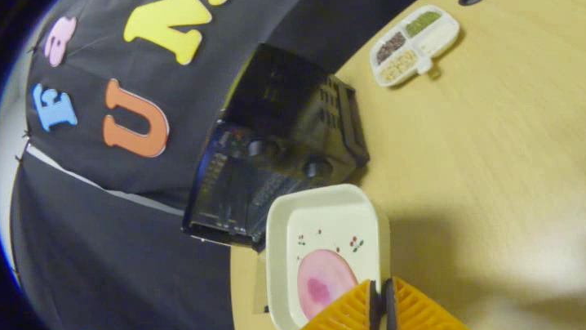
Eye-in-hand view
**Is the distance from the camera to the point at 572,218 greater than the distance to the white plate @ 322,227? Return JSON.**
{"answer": false}

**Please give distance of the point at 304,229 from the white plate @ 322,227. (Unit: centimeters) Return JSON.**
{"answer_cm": 2.5}

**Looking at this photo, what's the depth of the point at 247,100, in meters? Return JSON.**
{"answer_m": 0.288}

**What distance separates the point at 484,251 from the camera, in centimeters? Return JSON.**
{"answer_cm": 14.5}

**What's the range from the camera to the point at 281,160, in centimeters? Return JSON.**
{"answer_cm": 29.6}

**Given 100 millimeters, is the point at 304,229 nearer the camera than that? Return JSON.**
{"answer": false}

